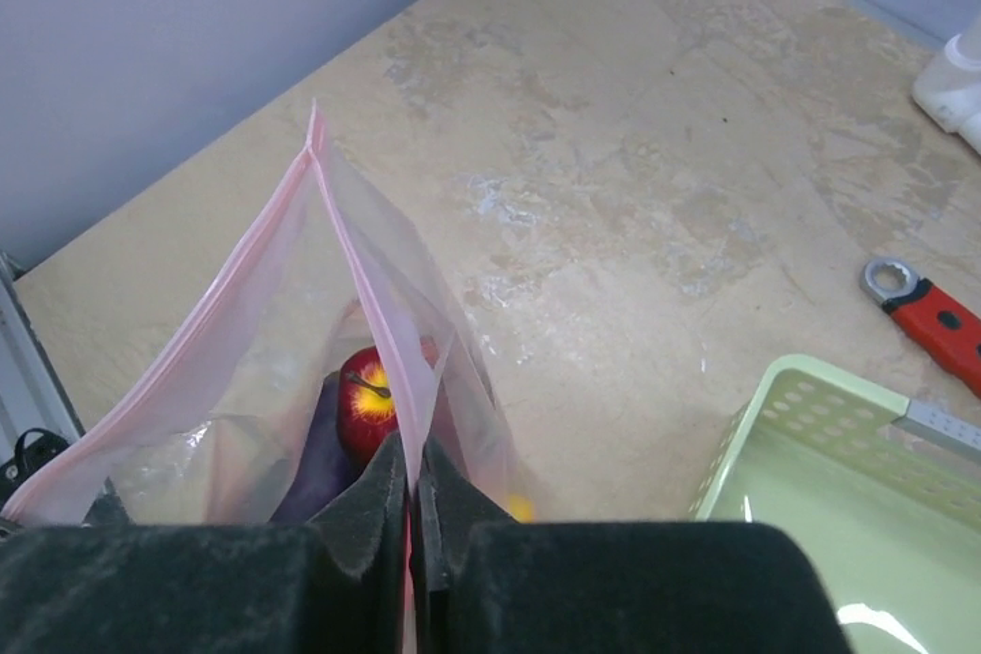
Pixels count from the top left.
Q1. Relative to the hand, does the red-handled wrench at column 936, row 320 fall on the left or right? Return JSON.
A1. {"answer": "right"}

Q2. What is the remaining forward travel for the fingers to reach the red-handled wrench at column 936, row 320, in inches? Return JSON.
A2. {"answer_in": 7.0}

